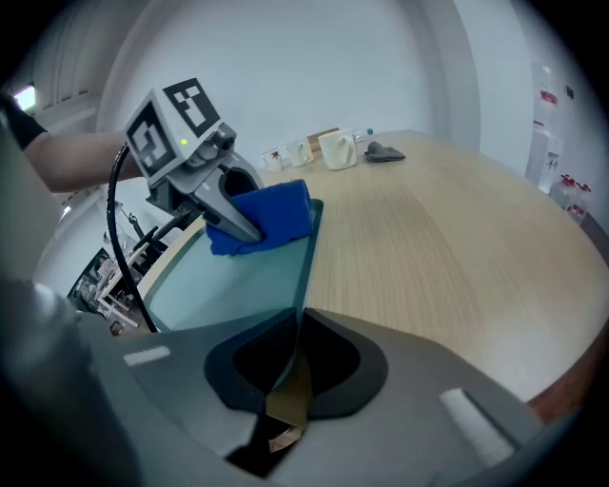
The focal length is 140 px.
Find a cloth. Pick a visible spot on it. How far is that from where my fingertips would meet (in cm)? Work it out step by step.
Where the fingertips would meet: pixel (295, 308), depth ~ 10.7 cm
Cloth: pixel (266, 218), depth ~ 16.3 cm
Ahead = object depth - fingertip depth = 16.3 - 10.7 = 5.6 cm
Right of the fingertips ~ -3.7 cm
Down from the fingertips ~ -8.0 cm
Total distance = sqrt(ahead**2 + right**2 + down**2) = sqrt(5.6**2 + (-3.7)**2 + (-8.0)**2) = 10.4 cm
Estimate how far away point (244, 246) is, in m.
0.19
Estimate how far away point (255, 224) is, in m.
0.17
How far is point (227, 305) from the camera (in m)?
0.14
